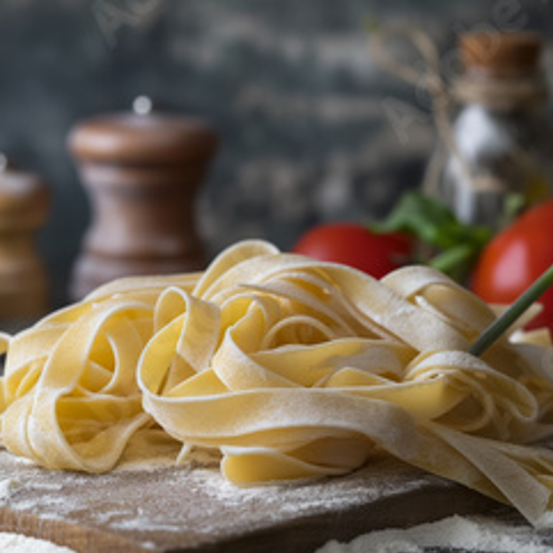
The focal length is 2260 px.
Is the salt shaker at pixel (141, 193) in excess of 0.4m from the lens?
Yes
What's the camera's distance to pixel (377, 365), in m?
0.801m
Tell me how far into the scene pixel (473, 333) sits, measured from the camera. Use m.
0.828m
Can you tell me which is farther away, pixel (92, 136) or pixel (276, 329)?
Pixel (92, 136)
